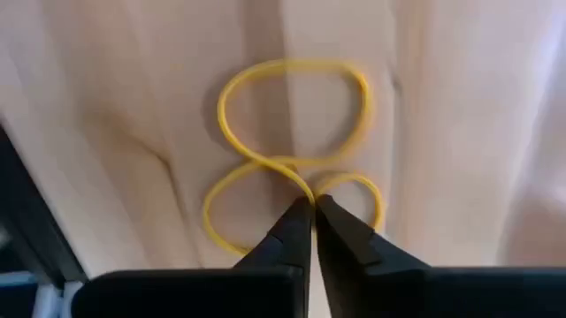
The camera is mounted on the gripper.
What's the distance from my viewpoint to point (364, 49)? In centimeters, please. 8.6 cm
Quick one: depth of point (527, 126)? In centimeters, please. 9.9 cm
If I'm looking through this camera, how far away is point (548, 85)? In centimeters, please. 9.3 cm
how far away is point (32, 28) from the camera in this shot
In centimeters, please. 8.1 cm
Say the depth of point (199, 234). In centimeters, please. 11.4 cm
